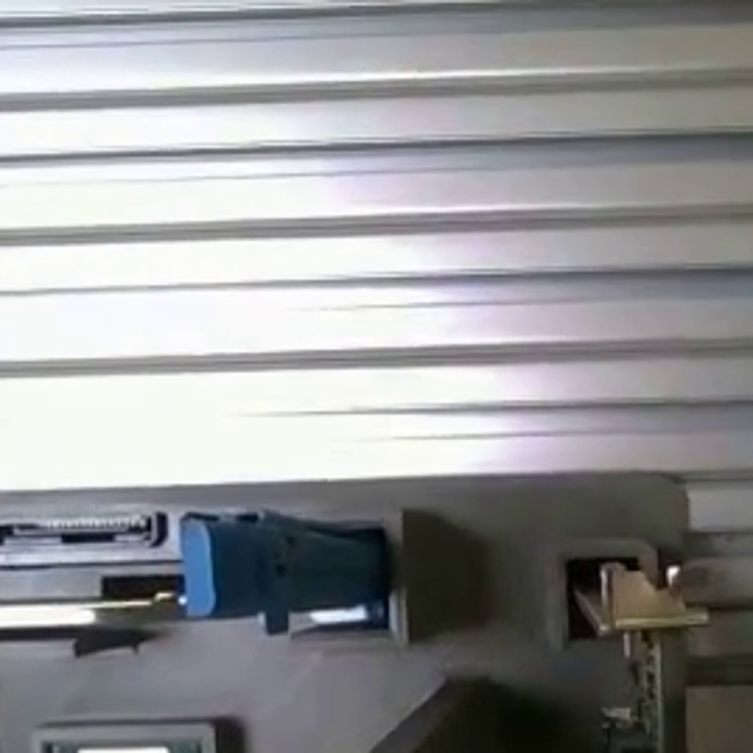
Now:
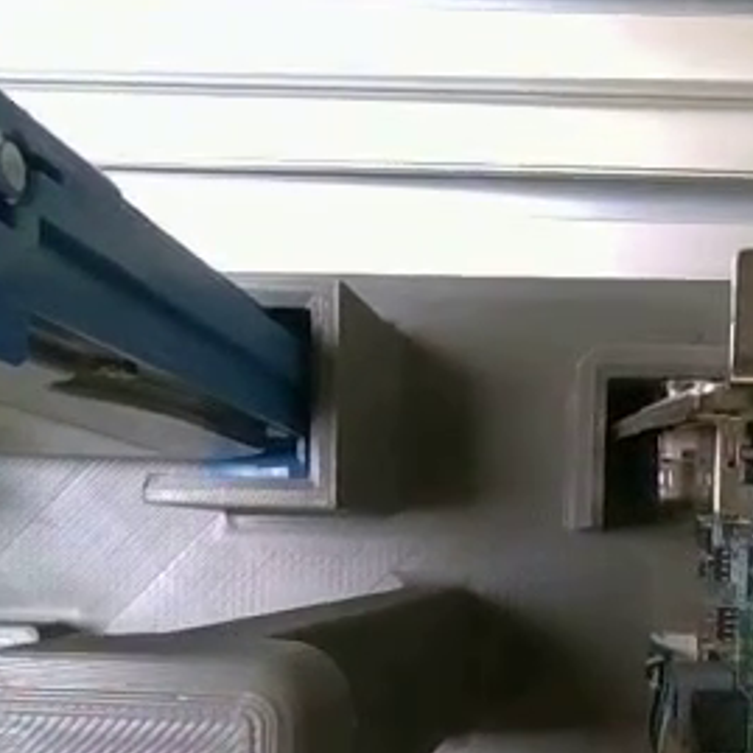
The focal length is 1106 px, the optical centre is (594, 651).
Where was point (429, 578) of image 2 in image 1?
[462, 674]
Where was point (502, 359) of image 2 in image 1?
[499, 530]
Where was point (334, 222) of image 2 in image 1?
[383, 445]
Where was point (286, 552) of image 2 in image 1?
[367, 667]
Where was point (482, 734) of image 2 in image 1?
out of view
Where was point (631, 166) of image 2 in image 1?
[574, 398]
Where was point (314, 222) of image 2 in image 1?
[370, 446]
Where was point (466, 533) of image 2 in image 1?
[483, 643]
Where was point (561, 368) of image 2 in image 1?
[537, 533]
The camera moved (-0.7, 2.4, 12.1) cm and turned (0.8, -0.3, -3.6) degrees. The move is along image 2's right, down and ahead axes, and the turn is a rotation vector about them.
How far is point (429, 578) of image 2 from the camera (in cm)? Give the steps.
Match in image 1: (462, 674)
Lens distortion: small
With the camera's turn undone = (462, 674) rotated by (-0.8, 0.3, 3.6) degrees = (466, 681)
Shift in y = 681 - 578 = 103 px
Pixels from centre = 681 - 651 = 30 px
Depth = (focal length * move down - pixels from centre * move ahead) / shift = (1106 * 2.4 - 30 * 12.1) / 103 = (2654.4 - 363) / 103 = 2291.4 / 103 = 22.2 cm
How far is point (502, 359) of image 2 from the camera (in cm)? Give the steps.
Match in image 1: (499, 530)
Lens distortion: small
With the camera's turn undone = (499, 530) rotated by (-0.8, 0.3, 3.6) degrees = (512, 540)
Shift in y = 540 - 359 = 181 px
Pixels from centre = 540 - 651 = -111 px
Depth = (focal length * move down - pixels from centre * move ahead) / shift = (1106 * 2.4 - (-111) * 12.1) / 181 = (2654.4 - (-1343.1)) / 181 = 3997.5 / 181 = 22.1 cm
